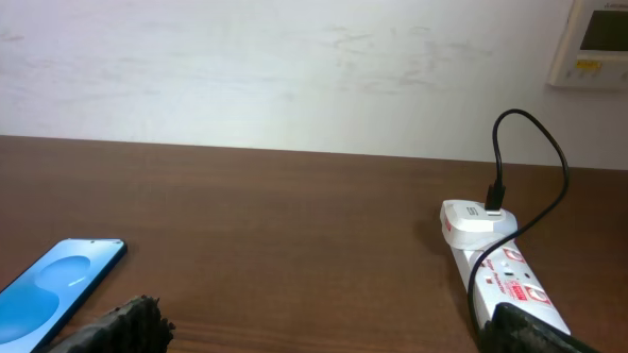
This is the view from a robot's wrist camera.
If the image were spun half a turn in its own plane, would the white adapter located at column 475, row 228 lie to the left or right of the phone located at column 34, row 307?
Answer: Left
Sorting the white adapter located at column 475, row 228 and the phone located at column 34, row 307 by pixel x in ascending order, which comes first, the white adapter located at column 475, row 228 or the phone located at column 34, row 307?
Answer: The phone
